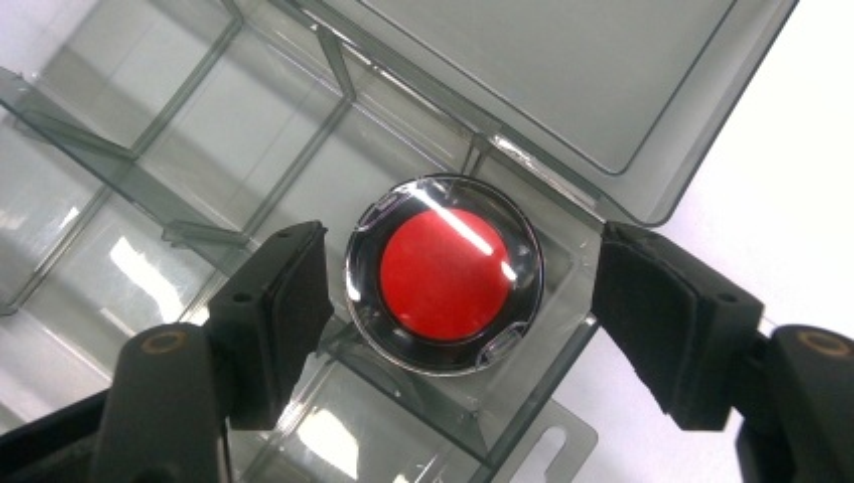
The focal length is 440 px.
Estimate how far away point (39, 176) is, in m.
0.15
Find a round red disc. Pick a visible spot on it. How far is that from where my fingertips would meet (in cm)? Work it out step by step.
Where the fingertips would meet: at (460, 266), depth ~ 11.2 cm
Round red disc: at (446, 274), depth ~ 13.2 cm
Ahead = object depth - fingertip depth = 13.2 - 11.2 = 2.0 cm
Right of the fingertips ~ -0.3 cm
Down from the fingertips ~ 0.4 cm
Straight-line distance = sqrt(ahead**2 + right**2 + down**2) = sqrt(2.0**2 + (-0.3)**2 + 0.4**2) = 2.1 cm
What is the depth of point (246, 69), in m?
0.15
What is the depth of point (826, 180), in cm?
14.7
